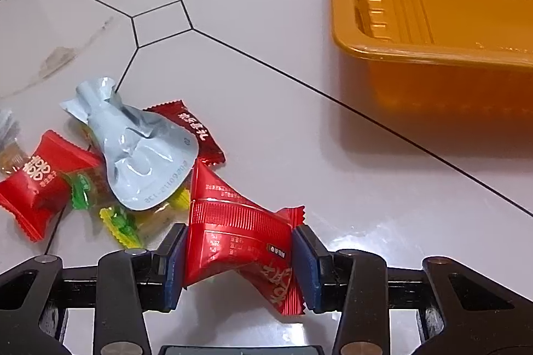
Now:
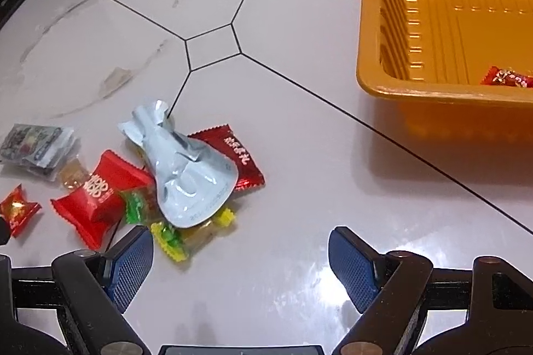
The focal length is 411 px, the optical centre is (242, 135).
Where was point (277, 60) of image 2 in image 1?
[232, 35]
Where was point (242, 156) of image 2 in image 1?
[200, 131]
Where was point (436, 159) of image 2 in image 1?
[410, 132]
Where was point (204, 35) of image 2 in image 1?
[152, 11]
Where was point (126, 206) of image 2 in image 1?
[72, 190]
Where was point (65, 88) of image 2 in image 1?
[2, 70]
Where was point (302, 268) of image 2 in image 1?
hidden
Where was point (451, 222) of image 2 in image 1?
[432, 196]
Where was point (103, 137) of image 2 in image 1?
[44, 118]
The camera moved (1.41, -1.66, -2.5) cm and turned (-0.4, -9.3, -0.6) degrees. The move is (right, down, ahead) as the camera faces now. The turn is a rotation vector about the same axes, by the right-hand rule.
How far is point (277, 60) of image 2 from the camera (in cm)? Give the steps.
In image 1: (232, 35)
Lens distortion: small
Without the rotation = (232, 35) rotated by (0.4, 9.3, 0.6) degrees = (300, 31)
Shift in y = 31 - 60 = -29 px
Pixels from centre = 31 - 135 = -104 px
Depth = (focal length * move down - pixels from centre * move ahead) / shift = (411 * (-1.66) - (-104) * (-2.5)) / (-29) = (-682.26 - 260) / (-29) = -942.26 / (-29) = 32.5 cm
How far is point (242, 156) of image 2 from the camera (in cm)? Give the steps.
In image 1: (200, 131)
Lens distortion: small
Without the rotation = (200, 131) rotated by (0.4, 9.3, 0.6) degrees = (267, 128)
Shift in y = 128 - 156 = -28 px
Pixels from centre = 128 - 135 = -7 px
Depth = (focal length * move down - pixels from centre * move ahead) / shift = (411 * (-1.66) - (-7) * (-2.5)) / (-28) = (-682.26 - 17.5) / (-28) = -699.76 / (-28) = 25.0 cm
